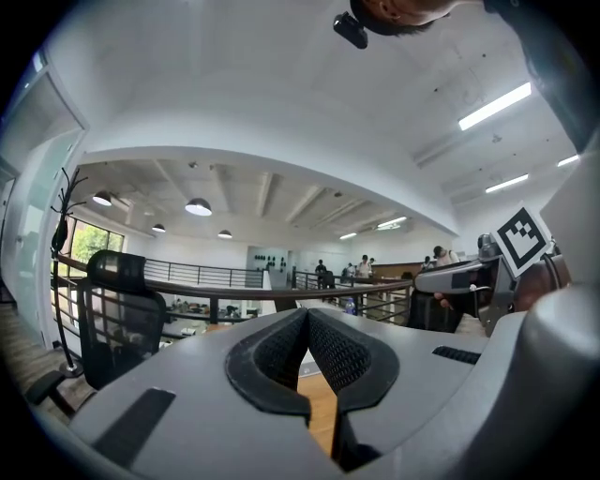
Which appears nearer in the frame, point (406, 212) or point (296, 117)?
point (296, 117)

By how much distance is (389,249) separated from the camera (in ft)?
18.38

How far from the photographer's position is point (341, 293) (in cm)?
129.7

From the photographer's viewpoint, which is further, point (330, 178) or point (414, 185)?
point (414, 185)

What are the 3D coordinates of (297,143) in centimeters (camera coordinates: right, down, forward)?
(-7.7, -106.3, 140.2)

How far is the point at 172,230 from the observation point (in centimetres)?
471.5

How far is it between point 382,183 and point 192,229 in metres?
6.73

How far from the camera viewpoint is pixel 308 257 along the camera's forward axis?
6299 mm

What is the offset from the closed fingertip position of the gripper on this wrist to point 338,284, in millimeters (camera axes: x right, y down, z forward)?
(1005, 1286, 3913)

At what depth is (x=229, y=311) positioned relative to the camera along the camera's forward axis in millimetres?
4789

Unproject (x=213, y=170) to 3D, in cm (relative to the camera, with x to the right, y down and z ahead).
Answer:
(-225.6, -171.3, 295.0)

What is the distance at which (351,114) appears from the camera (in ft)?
6.24

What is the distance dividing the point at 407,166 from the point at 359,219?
3674mm

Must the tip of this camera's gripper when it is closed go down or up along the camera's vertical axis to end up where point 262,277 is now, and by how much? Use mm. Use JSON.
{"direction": "down", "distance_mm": 1581}

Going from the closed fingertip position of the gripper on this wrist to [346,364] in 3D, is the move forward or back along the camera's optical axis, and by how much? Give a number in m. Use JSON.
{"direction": "back", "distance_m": 0.048}

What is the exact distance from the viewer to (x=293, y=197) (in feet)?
16.32

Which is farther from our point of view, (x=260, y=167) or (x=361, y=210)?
(x=361, y=210)

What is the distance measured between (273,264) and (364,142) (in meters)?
5.74

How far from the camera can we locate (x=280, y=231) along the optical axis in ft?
21.50

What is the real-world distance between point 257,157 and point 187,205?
6.753 feet

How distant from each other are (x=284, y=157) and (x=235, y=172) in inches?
122.76

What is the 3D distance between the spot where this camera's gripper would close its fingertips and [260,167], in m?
1.52

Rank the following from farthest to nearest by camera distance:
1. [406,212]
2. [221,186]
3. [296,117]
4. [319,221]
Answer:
[319,221], [221,186], [406,212], [296,117]

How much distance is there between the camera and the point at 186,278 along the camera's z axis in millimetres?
4790

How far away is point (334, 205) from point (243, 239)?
405.1cm

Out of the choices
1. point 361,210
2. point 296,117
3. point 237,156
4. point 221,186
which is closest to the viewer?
point 237,156

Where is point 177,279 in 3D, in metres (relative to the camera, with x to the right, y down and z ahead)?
(-5.295, 1.695, 4.637)
